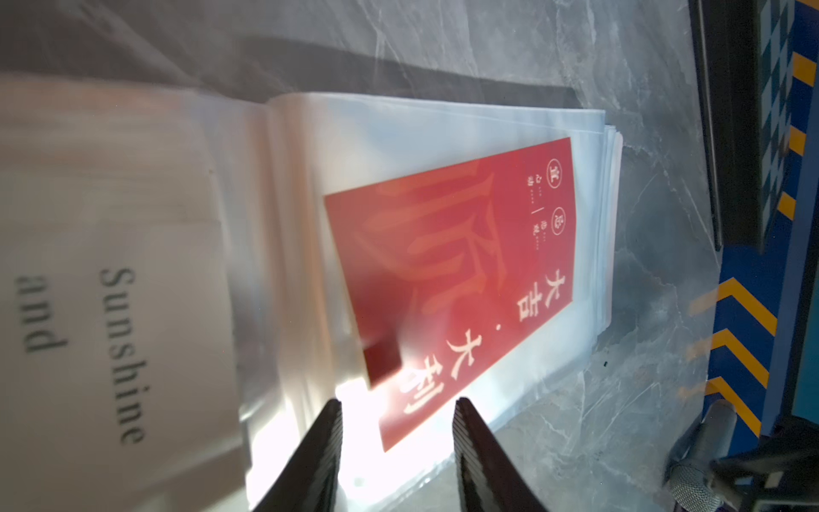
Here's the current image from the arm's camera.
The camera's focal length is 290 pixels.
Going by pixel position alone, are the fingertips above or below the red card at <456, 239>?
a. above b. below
b
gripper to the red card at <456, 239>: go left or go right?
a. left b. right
b
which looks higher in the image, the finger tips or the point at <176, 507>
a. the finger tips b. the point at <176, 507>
a
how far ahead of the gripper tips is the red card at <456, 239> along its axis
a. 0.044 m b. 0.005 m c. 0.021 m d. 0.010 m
a
